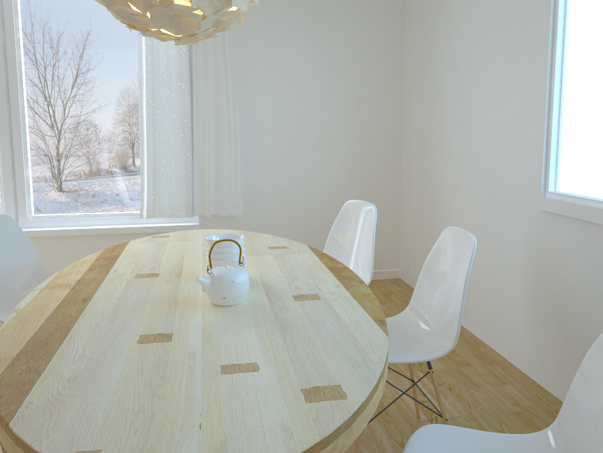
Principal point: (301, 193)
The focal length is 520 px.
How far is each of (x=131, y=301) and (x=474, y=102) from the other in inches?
94.1

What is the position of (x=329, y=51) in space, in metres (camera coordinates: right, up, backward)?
(0.23, 1.14, -4.20)

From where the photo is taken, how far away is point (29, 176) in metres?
3.98

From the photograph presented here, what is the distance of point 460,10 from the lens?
11.0 feet

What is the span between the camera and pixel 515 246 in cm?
283

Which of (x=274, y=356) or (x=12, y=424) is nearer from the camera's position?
(x=12, y=424)

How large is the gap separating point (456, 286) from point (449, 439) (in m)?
0.70

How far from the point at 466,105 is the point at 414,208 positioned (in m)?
1.11

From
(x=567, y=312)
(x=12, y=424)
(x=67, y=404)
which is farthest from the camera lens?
(x=567, y=312)

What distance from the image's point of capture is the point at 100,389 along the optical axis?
115 centimetres

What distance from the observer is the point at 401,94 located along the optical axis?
435cm

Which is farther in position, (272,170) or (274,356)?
(272,170)

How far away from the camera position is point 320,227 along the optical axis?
4.36 metres

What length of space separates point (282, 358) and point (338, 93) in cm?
322

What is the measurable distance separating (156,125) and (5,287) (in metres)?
1.81

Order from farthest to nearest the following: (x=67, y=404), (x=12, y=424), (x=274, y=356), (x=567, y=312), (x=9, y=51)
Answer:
(x=9, y=51)
(x=567, y=312)
(x=274, y=356)
(x=67, y=404)
(x=12, y=424)

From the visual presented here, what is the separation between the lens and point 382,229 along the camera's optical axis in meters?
4.46

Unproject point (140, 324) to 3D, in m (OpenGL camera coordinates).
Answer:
(-0.47, -0.38, -1.53)

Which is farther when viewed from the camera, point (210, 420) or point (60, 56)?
point (60, 56)

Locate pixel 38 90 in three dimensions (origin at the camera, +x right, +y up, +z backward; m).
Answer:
(-1.98, 0.77, -3.93)

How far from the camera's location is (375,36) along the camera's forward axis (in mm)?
4251

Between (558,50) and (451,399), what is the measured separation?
172cm

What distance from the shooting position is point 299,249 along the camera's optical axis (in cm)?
246
